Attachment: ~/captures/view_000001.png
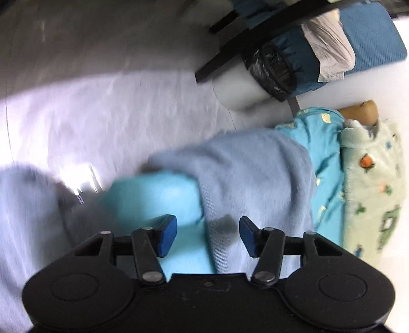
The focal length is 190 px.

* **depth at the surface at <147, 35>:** 55.5 centimeters.
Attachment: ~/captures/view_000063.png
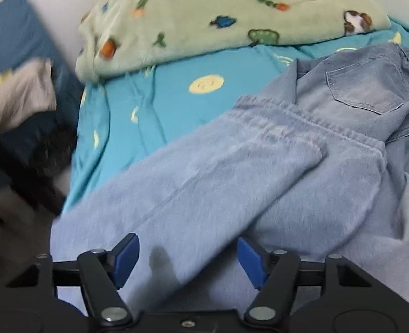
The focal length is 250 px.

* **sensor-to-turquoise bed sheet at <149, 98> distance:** 47.3 centimeters.
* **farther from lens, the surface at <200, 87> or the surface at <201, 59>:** The surface at <201, 59>.
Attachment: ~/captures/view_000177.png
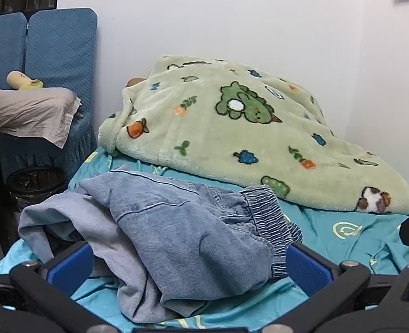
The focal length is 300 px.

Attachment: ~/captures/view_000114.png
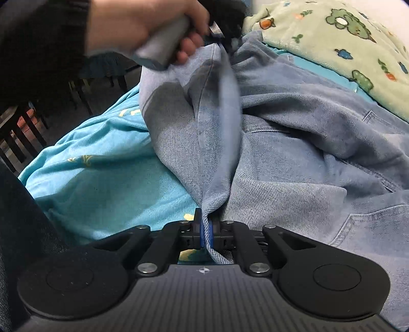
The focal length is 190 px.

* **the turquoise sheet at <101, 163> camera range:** 21.8 centimeters.
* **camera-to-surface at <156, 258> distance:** 6.1 centimeters.
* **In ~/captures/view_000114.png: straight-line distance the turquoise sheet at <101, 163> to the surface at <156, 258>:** 19.7 centimeters.
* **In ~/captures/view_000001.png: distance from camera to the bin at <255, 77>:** 54.5 centimeters.
